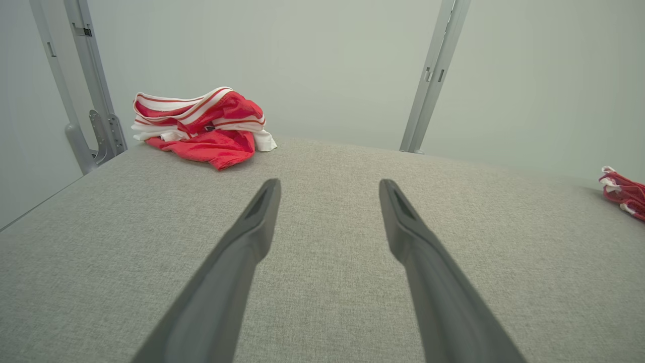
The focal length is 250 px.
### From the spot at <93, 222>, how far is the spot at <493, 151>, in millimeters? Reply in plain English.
That's roughly 952 millimeters.

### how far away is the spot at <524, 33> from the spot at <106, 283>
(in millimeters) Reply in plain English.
Around 954 millimeters, point to point.

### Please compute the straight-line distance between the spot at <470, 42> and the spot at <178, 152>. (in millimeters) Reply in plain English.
About 739 millimeters.

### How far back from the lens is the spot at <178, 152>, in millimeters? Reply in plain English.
Approximately 346 millimeters.

